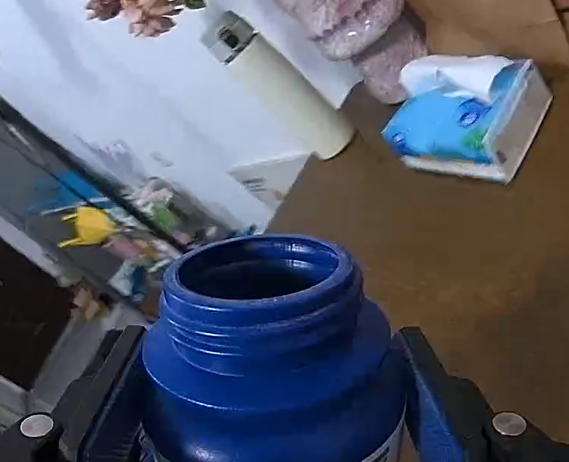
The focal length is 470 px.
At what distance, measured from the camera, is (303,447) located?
83 millimetres

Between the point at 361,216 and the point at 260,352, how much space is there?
41.1 cm

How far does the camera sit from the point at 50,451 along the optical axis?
0.07 metres

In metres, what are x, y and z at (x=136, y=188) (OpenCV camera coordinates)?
(-0.708, -0.201, 2.160)

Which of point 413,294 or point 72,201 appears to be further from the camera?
point 72,201

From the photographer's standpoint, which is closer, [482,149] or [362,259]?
[482,149]

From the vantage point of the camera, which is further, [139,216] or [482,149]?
[139,216]

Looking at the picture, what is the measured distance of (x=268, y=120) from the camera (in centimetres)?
101.7

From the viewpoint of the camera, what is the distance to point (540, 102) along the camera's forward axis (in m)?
0.35

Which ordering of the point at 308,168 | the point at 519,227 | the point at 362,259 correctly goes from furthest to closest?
1. the point at 308,168
2. the point at 362,259
3. the point at 519,227

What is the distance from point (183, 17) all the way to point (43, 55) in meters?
0.85

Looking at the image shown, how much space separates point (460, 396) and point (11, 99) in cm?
253.8

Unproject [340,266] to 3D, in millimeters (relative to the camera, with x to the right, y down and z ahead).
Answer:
(12, 7, 97)

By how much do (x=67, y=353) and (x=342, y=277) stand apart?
4.14 metres

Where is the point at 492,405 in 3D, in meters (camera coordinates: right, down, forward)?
(0.129, 0.109, 0.254)

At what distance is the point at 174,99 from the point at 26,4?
0.55m

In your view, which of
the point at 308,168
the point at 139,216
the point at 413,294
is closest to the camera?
the point at 413,294

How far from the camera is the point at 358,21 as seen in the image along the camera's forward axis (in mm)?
482

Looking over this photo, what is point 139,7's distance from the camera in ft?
1.62

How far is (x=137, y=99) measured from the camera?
130.0cm

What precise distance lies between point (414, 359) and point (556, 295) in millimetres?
220

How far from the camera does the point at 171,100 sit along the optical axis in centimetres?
118.3

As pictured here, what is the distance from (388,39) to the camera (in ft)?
1.66
